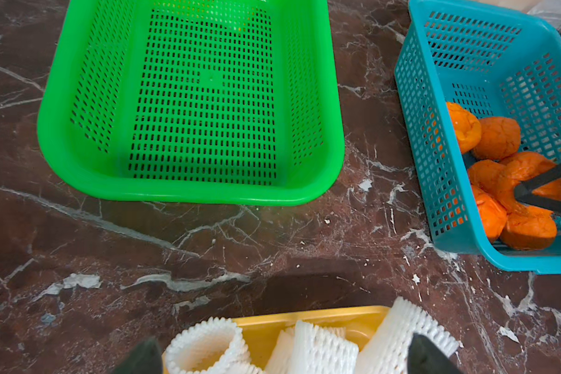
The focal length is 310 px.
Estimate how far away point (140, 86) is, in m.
0.381
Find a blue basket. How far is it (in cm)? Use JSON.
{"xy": [483, 57], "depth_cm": 51.2}
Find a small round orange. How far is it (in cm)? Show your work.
Position in the image: (468, 128)
Endpoints: (460, 106), (473, 147)
Apparent size = sqrt((473 - 460)**2 + (147 - 106)**2) = 43 px
Actual size ~ 5.9 cm
Depth = focal length * actual size / apparent size = 310 * 5.9 / 43 = 42.5 cm
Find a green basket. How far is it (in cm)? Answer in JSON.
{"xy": [190, 105], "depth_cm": 39.1}
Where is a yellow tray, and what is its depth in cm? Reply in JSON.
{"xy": [360, 320], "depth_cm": 30.2}
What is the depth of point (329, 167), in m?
0.298
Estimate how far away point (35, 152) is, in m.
0.329
